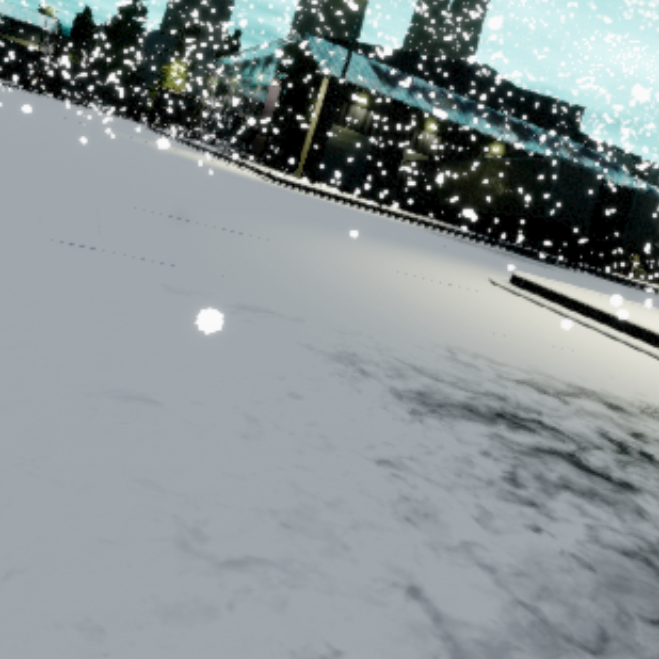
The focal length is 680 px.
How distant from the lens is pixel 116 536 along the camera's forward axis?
1.83 metres

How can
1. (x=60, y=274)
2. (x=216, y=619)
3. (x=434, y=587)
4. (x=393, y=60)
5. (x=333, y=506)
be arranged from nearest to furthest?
(x=216, y=619)
(x=434, y=587)
(x=333, y=506)
(x=60, y=274)
(x=393, y=60)

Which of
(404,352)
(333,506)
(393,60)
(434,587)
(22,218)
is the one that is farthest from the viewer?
(393,60)

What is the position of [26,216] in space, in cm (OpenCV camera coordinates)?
(-230, -92, 564)

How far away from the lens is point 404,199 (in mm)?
41009

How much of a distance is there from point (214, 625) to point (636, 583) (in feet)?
4.69

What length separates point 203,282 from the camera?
16.4 ft

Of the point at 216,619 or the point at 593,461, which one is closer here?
the point at 216,619

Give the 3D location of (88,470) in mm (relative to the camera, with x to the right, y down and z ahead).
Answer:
(-658, 381, 2106)

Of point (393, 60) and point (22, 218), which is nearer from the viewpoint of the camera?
point (22, 218)

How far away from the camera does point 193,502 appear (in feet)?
6.87

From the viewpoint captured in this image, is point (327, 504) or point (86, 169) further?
point (86, 169)

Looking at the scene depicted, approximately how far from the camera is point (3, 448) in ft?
6.94

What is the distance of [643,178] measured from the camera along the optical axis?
59467 millimetres

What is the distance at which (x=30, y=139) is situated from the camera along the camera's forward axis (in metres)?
13.2

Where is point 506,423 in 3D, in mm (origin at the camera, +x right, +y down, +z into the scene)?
(967, 489, 3627)

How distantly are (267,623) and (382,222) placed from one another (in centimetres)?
2028

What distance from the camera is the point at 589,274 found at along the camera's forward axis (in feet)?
104

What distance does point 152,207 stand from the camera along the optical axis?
8426mm

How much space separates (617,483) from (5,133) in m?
12.8

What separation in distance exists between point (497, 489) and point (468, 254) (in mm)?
15856

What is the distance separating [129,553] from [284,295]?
3.72 m

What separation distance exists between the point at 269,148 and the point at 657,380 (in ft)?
116
